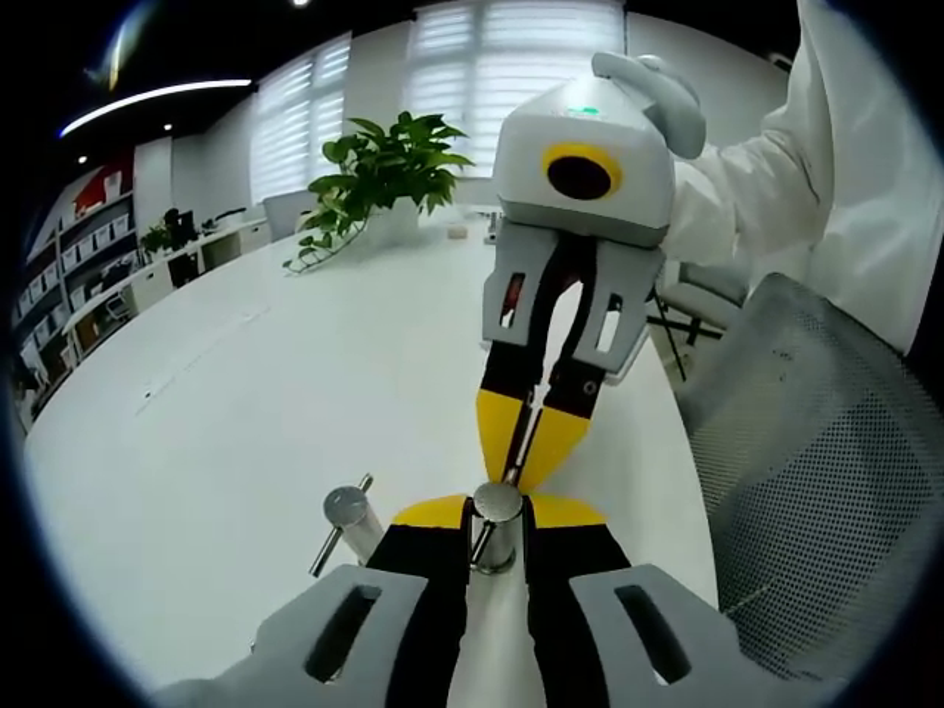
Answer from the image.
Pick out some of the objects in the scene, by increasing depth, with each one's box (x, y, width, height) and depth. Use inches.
1. green potted plant: [283, 111, 190, 162], 23.7 in
2. gray mesh chair: [263, 190, 53, 52], 46.2 in
3. gray mesh chair: [648, 263, 101, 82], 65.2 in

